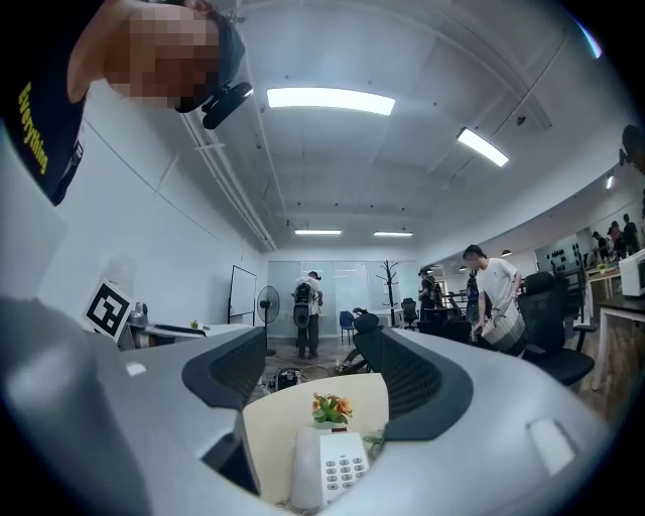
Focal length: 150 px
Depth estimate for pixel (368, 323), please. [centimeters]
121.2 cm

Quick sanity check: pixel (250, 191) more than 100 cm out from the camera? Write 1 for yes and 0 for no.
1

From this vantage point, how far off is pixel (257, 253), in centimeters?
444.3 cm

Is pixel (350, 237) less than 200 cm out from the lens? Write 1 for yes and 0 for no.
0

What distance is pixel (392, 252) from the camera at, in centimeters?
522.7 cm

